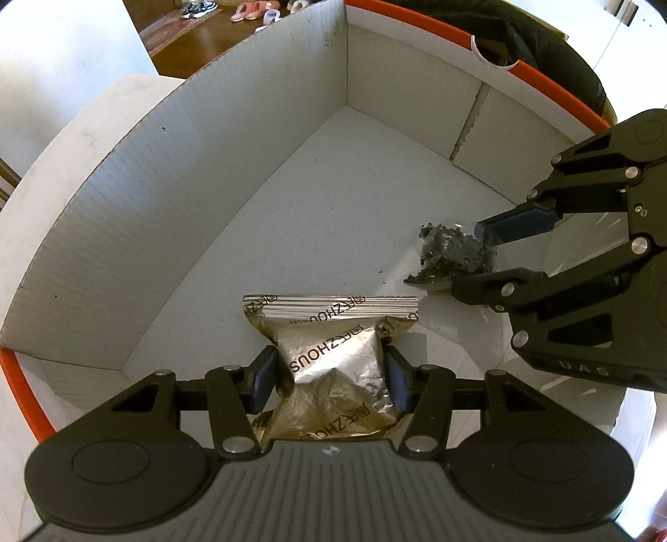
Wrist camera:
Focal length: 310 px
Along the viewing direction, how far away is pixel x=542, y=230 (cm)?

About 14.2 centimetres from the camera.

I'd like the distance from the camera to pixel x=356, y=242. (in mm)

About 204 millimetres.

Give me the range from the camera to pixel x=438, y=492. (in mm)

45 millimetres or so.

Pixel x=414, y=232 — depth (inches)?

8.1 inches, roughly.

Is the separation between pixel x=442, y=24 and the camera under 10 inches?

Yes

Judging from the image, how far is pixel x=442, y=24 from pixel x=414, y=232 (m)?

I get 0.141 metres.

